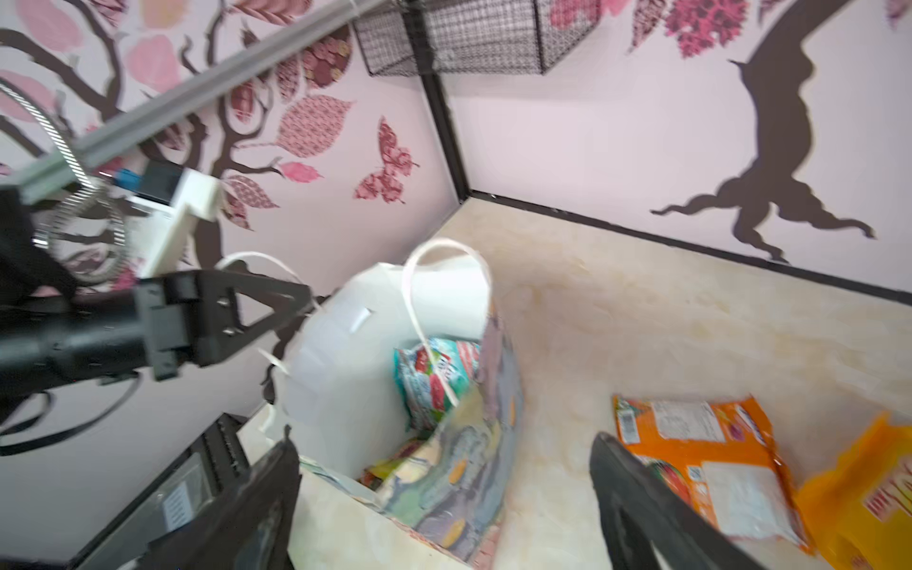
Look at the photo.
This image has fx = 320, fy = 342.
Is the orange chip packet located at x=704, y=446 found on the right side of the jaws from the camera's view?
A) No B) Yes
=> B)
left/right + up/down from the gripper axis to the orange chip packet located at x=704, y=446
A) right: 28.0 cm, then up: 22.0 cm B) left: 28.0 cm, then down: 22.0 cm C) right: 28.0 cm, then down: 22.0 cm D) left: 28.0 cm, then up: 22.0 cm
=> C)
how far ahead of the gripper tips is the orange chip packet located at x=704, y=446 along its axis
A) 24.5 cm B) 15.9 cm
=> B)
